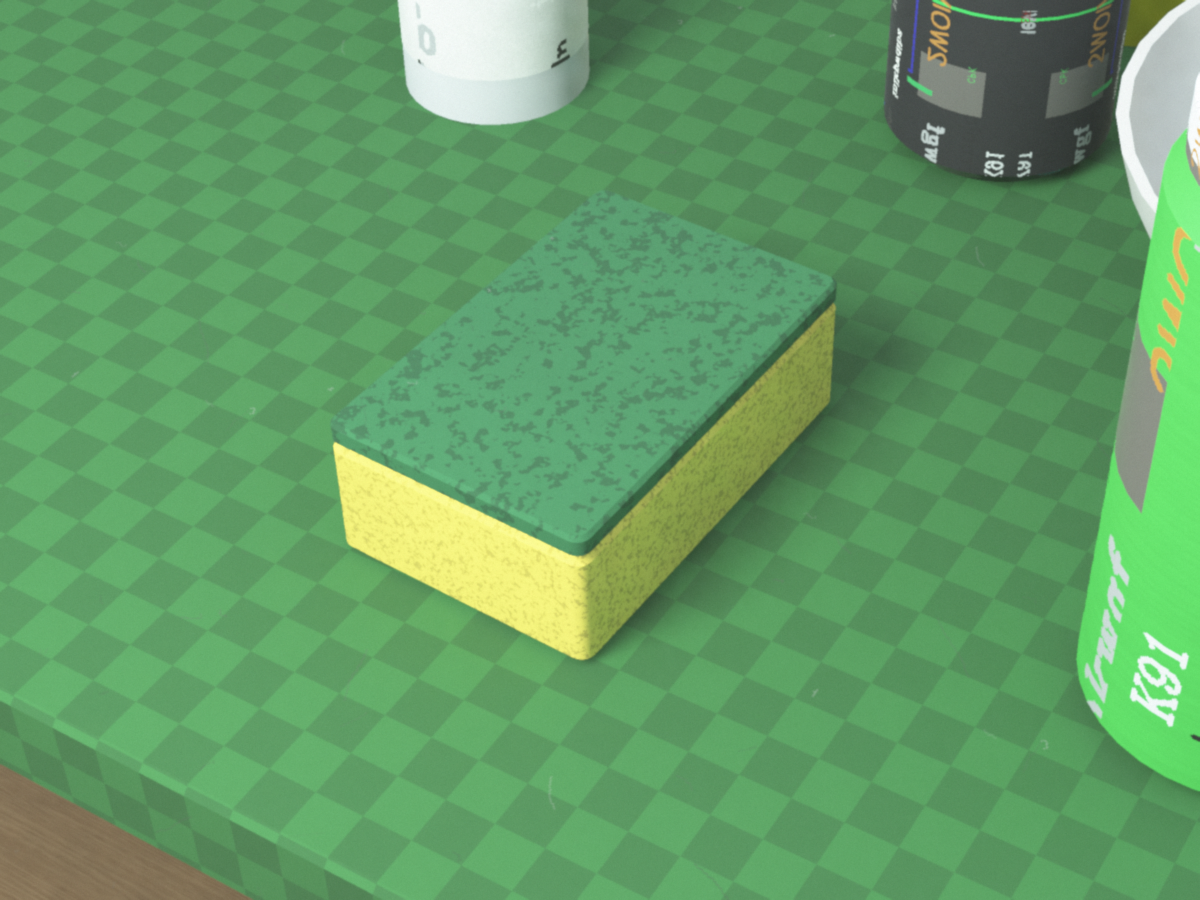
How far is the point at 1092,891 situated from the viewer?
43.2 cm

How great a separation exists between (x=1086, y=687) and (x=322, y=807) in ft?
0.531

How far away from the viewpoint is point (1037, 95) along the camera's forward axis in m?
0.585

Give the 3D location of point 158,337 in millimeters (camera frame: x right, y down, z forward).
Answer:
(-115, -29, 568)

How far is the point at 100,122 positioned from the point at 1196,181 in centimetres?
37.1

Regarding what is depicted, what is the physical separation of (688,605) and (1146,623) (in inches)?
4.28

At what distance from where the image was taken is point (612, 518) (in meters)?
0.460

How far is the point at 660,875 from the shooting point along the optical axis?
1.434 feet

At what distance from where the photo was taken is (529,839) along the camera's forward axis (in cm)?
44.5

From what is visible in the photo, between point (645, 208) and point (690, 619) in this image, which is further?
point (645, 208)

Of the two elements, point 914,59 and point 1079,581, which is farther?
point 914,59

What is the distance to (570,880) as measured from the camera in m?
0.437

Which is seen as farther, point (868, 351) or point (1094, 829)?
point (868, 351)

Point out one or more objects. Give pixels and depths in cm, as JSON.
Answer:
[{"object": "sponge", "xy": [586, 419], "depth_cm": 48.1}]

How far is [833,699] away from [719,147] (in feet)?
0.691

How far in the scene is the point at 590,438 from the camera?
1.564ft

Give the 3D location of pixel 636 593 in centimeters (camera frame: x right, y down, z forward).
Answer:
(0.8, 3.2, 48.5)

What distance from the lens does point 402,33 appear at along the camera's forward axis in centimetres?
64.1
